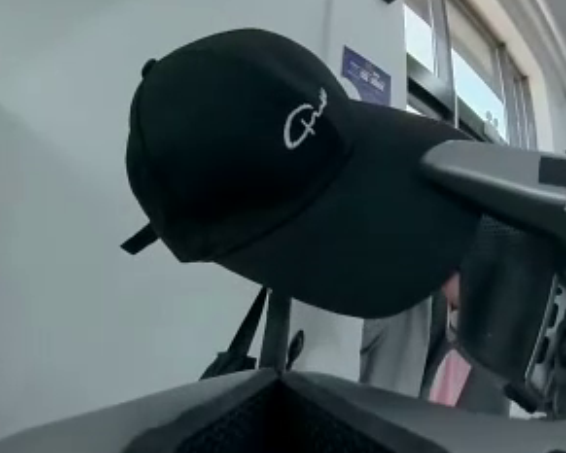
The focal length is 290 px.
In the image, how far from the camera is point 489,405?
0.412 metres

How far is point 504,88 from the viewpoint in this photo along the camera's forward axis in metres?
3.027

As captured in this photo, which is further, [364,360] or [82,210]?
[82,210]

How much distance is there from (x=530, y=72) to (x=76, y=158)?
544.3cm

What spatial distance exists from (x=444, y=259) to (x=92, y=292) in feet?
2.571

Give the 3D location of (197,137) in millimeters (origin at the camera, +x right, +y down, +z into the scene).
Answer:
(-45, -48, 149)

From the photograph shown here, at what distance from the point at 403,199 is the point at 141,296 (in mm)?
748

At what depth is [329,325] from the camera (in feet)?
1.226

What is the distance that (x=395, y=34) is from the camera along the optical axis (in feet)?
4.338

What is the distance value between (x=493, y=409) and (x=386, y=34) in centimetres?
155.7

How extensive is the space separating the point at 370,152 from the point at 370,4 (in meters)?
1.566

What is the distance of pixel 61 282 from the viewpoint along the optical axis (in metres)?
0.619

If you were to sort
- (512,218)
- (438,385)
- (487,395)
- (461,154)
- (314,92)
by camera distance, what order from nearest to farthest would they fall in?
1. (512,218)
2. (461,154)
3. (314,92)
4. (487,395)
5. (438,385)

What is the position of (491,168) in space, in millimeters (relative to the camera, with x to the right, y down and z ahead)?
(98, -28, 122)

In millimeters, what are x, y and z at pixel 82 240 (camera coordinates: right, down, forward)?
(-504, 34, 652)

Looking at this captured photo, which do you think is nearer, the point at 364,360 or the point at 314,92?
the point at 314,92

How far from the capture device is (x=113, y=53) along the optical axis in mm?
692

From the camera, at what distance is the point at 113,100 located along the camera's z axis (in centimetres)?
69.6

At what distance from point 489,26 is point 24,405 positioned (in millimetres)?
5046

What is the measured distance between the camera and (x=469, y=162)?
0.131m

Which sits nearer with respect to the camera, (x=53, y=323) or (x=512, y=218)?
(x=512, y=218)

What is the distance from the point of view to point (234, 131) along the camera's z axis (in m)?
0.147

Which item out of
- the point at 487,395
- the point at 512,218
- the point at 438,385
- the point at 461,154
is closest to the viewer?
the point at 512,218
